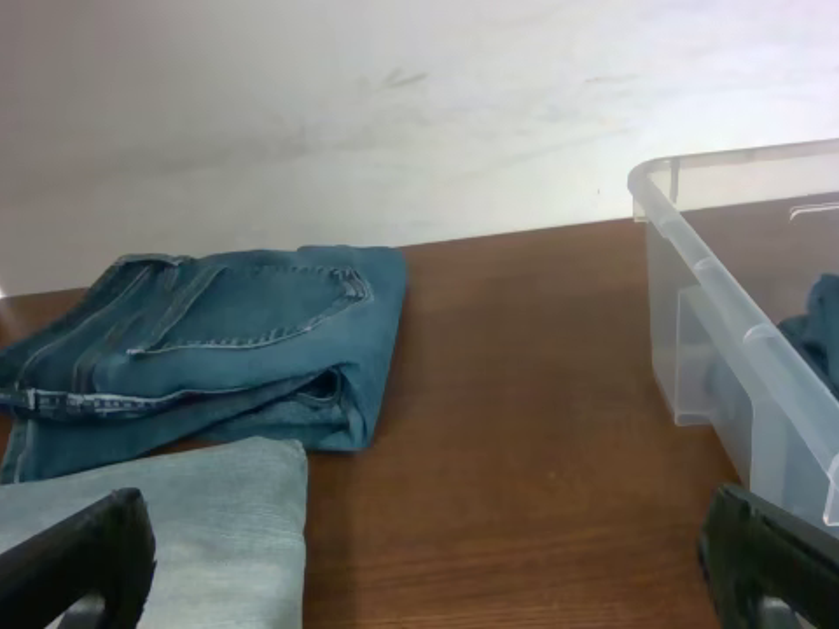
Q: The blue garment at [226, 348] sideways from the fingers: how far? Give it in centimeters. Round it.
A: My estimate is 13 cm to the left.
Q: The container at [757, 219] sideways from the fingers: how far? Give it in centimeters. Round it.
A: My estimate is 20 cm to the right.
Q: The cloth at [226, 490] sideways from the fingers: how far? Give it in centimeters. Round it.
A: My estimate is 10 cm to the left.
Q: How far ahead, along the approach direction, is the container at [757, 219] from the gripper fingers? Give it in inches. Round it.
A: Roughly 10 in.
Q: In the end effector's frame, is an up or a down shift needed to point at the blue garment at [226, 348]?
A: Move down.
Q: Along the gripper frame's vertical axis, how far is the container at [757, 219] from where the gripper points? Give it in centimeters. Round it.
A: Move 3 cm down.
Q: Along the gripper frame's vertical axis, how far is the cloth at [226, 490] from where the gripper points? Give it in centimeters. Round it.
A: The gripper should go 13 cm down.
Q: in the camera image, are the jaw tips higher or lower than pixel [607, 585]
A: In the camera image, the jaw tips appear higher than pixel [607, 585].
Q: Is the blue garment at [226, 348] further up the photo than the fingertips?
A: Yes.
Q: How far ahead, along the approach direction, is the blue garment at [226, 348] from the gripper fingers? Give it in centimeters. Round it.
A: 25 cm forward.
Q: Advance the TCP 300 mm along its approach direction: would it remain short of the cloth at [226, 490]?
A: No.
